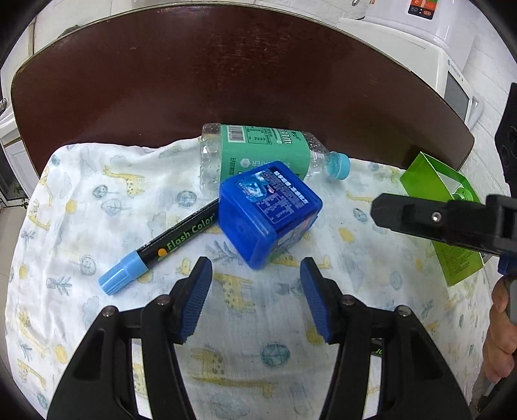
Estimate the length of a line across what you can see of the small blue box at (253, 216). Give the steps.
Physical size ≈ 6.6 cm
Edges: (228, 237), (300, 180)
Size in pixels = √((300 − 228)² + (237 − 180)²) = 92 px
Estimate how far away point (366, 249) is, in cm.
17.5
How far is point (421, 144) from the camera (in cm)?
22.6
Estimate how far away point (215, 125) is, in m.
0.15
